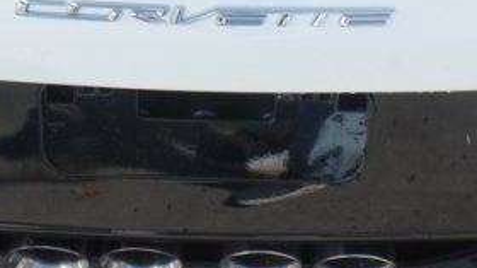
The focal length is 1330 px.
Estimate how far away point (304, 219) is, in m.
1.530
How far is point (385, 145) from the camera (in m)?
1.431
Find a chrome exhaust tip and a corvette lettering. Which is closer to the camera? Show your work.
Chrome exhaust tip: pixel (140, 263), depth ≈ 165.6 cm
Corvette lettering: pixel (200, 16), depth ≈ 130.9 cm
Comparison: 130.9 < 165.6
Answer: corvette lettering
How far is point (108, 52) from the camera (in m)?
1.334
